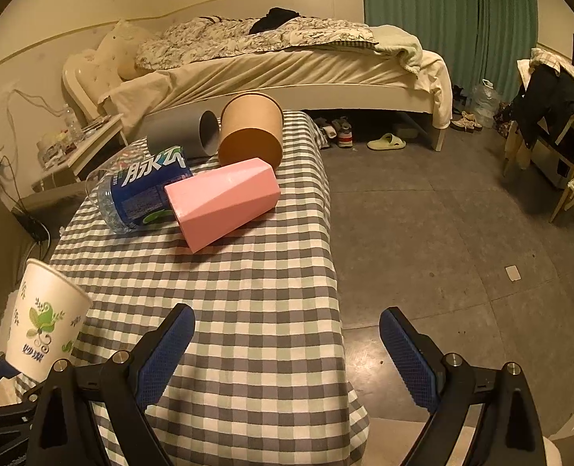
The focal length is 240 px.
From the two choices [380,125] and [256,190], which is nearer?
[256,190]

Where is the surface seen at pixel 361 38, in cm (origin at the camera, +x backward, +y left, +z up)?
(-81.6, -33.9, 90.3)

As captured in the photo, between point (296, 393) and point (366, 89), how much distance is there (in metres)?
1.270

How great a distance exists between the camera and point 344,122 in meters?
1.268

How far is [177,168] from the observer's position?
0.734 feet

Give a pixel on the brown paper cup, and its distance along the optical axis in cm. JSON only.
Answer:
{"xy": [250, 128], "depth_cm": 23.6}

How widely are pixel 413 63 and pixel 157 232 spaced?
1303 millimetres

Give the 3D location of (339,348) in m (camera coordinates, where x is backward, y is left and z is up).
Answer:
(-0.155, -0.037, -0.081)

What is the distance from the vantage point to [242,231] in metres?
0.234

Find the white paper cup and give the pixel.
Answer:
[45, 322]

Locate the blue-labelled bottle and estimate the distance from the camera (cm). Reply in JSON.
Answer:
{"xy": [142, 187], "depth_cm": 21.6}

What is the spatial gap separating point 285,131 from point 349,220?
62.7cm

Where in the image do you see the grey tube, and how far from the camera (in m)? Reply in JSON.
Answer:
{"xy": [181, 131], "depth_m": 0.297}

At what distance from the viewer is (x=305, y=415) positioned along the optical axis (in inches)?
4.87

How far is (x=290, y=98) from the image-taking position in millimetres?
1071

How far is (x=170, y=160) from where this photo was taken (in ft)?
0.731

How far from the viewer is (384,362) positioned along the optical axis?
22.65 inches

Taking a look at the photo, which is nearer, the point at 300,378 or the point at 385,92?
the point at 300,378

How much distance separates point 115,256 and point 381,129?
1571 millimetres

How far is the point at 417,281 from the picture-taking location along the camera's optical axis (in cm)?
72.6

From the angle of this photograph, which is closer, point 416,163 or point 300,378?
point 300,378

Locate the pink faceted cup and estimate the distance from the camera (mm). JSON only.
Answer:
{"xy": [225, 203], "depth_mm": 196}

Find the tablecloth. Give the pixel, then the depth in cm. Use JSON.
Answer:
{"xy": [248, 329], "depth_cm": 16.9}
